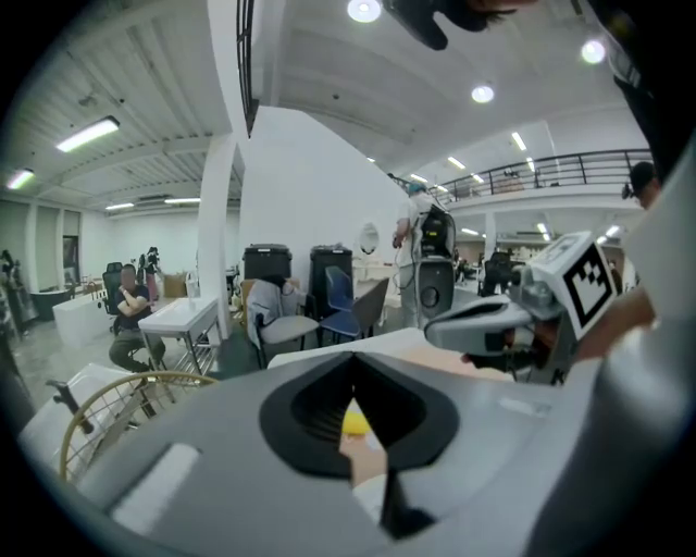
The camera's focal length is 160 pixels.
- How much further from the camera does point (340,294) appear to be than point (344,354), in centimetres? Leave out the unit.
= 169
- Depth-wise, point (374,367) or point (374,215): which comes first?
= point (374,367)
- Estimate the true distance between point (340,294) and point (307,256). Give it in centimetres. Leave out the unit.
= 115
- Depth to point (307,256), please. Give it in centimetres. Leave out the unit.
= 264
